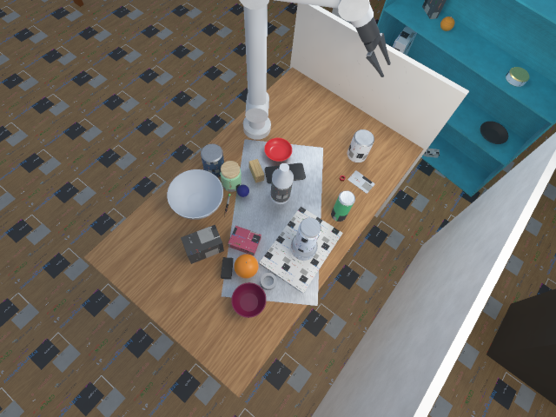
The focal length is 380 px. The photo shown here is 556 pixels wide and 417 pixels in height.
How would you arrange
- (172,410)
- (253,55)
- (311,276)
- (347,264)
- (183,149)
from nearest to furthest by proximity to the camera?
(253,55) → (311,276) → (172,410) → (347,264) → (183,149)

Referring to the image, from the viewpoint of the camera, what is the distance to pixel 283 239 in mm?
1232

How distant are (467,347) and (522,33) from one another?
1406mm

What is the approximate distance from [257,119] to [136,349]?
44.42 inches

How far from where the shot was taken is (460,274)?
3.340 ft

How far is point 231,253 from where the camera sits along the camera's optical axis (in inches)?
47.75

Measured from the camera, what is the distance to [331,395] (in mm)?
1496

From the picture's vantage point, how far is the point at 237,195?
51.36 inches

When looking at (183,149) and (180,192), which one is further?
(183,149)

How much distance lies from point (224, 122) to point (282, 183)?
116.4 cm

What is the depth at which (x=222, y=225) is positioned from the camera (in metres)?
1.254

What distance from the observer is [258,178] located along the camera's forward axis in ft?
4.296

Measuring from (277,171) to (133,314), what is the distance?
3.400 feet

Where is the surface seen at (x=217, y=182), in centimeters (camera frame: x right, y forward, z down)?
(-20.3, 126.6, -8.9)

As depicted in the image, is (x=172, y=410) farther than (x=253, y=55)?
Yes

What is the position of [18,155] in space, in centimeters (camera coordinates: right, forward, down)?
(-139.8, 202.6, -28.3)

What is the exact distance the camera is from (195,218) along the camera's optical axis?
119.2 centimetres
